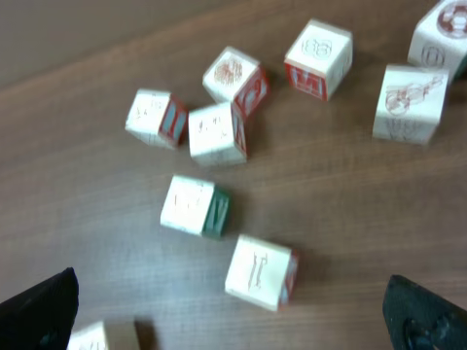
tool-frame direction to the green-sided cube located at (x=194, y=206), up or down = Down.
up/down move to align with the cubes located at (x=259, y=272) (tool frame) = Down: 4.5 cm.
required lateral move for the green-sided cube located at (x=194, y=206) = Left.
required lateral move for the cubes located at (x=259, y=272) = Right.
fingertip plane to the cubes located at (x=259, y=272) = 5.8 cm.
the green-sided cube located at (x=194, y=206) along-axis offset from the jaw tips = 9.3 cm.
